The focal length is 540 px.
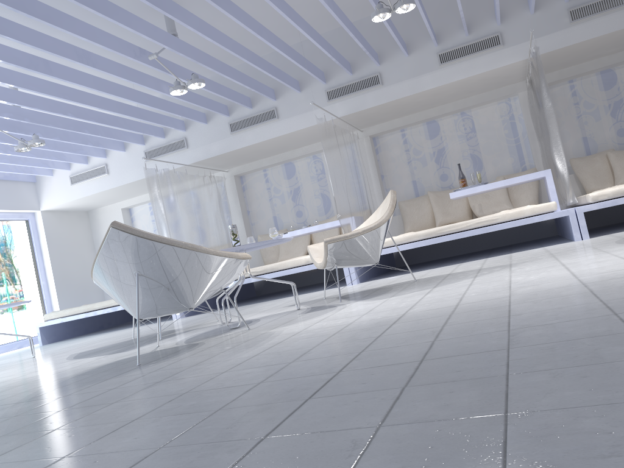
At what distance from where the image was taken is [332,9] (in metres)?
4.79

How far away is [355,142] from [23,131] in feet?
13.1

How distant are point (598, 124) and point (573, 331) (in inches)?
247

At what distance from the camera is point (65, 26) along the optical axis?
13.6 feet

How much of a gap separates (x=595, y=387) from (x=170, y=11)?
13.7 ft

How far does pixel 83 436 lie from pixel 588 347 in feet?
4.29

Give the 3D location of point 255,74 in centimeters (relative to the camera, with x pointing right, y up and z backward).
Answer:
(-74, 209, -707)

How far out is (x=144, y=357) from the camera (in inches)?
121

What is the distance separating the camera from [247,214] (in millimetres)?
8473

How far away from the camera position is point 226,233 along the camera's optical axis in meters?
7.87

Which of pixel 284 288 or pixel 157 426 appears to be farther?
pixel 284 288

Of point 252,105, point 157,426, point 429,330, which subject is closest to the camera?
point 157,426

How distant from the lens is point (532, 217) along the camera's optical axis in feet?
16.4

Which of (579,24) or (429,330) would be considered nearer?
(429,330)

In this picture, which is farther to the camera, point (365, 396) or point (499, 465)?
point (365, 396)

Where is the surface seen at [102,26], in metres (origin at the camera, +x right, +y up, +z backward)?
(-2.11, 2.08, -5.42)

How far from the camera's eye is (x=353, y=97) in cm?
662

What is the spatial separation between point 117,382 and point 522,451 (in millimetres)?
1943

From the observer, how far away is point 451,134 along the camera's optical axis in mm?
7384

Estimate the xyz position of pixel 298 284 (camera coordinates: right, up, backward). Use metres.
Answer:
(-0.20, -0.75, -8.02)

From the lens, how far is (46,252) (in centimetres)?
840

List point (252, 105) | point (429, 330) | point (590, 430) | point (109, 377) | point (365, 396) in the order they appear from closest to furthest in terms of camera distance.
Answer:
point (590, 430)
point (365, 396)
point (429, 330)
point (109, 377)
point (252, 105)

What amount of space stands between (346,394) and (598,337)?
63cm
